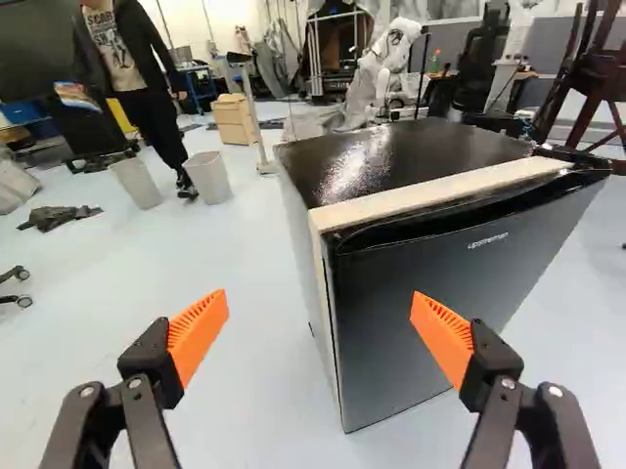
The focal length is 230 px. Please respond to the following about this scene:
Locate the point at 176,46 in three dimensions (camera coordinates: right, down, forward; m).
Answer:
(-3.096, -4.210, 4.805)

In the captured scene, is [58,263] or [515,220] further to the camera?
[58,263]

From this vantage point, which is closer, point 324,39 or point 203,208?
point 203,208

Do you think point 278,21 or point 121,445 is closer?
point 121,445

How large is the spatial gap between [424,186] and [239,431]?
0.896 m

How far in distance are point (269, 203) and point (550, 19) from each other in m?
3.278

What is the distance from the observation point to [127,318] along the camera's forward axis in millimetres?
1151

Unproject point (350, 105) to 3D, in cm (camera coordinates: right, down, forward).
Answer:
(35.4, -177.3, 293.9)

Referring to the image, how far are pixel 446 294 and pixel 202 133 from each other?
4.872 meters

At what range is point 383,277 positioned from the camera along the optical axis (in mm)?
311

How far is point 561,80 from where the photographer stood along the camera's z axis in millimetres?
1681

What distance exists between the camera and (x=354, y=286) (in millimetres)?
307

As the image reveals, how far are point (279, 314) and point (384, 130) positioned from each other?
2.827 feet

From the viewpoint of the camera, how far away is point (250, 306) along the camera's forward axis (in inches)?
44.37

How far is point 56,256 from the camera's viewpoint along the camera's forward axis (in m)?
1.641

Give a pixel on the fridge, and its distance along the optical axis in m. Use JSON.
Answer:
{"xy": [391, 337], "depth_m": 0.422}

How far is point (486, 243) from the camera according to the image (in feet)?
1.108

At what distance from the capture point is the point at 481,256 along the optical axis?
13.90 inches
